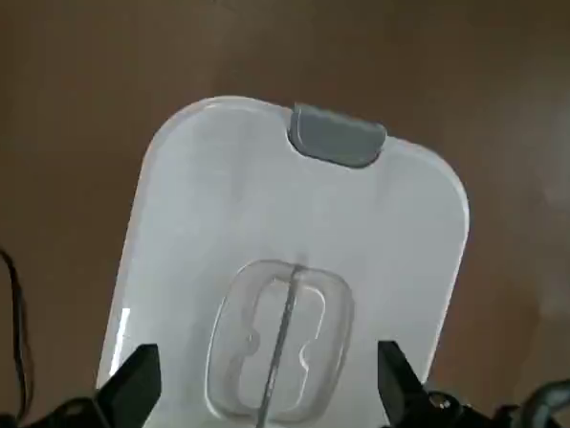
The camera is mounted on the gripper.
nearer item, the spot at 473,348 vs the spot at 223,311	The spot at 223,311.
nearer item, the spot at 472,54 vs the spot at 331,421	The spot at 331,421.
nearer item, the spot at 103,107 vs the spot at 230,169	The spot at 230,169.
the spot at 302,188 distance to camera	9.8 in.
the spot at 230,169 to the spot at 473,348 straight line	15.5 in.
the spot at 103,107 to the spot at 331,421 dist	13.9 in.
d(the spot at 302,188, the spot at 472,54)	11.6 in.
